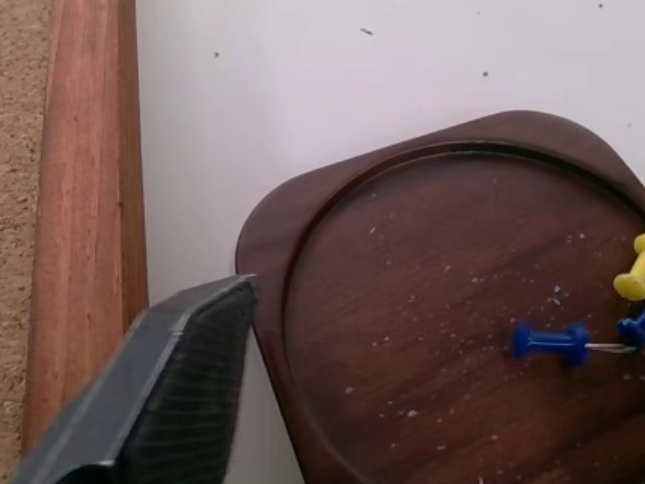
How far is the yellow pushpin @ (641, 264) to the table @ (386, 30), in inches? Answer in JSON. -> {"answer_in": 4.0}
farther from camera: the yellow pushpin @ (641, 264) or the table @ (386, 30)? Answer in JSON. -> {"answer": "table"}
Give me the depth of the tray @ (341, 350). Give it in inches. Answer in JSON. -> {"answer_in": 4.7}
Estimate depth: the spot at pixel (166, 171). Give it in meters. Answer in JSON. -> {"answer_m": 0.150}
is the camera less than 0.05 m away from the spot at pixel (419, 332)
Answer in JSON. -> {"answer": false}
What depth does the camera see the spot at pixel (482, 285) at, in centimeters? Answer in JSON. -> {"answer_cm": 12.8}
